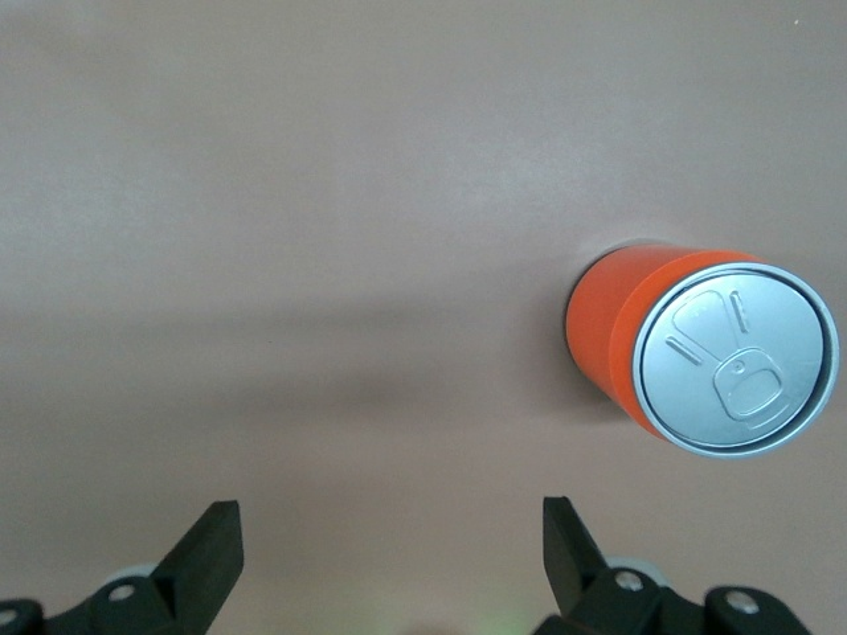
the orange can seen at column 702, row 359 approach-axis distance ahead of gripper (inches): 9.9
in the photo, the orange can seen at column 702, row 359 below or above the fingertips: above
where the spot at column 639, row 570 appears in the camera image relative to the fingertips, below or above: below
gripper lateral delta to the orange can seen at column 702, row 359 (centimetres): 23.8 to the right
